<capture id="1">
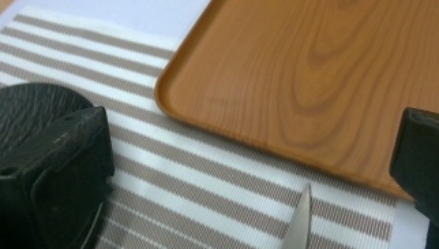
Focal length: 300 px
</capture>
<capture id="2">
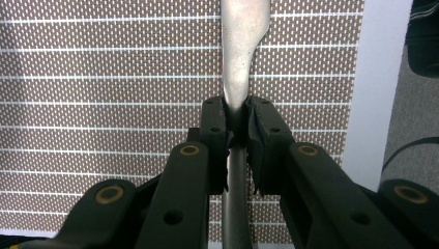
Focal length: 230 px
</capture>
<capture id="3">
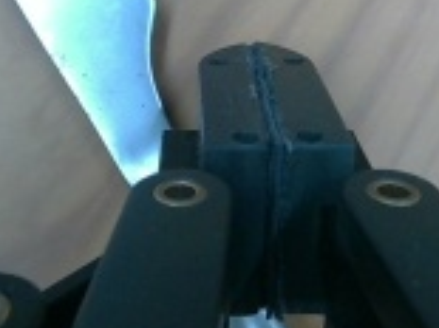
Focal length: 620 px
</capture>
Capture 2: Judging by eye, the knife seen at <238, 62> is 9 centimetres from the camera.
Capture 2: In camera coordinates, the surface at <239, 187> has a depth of 10 centimetres.
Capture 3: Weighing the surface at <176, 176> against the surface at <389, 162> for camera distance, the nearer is the surface at <176, 176>.
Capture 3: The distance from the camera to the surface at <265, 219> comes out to 8 centimetres.
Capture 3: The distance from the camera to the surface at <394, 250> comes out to 7 centimetres.
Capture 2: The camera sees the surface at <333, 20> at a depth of 10 centimetres.
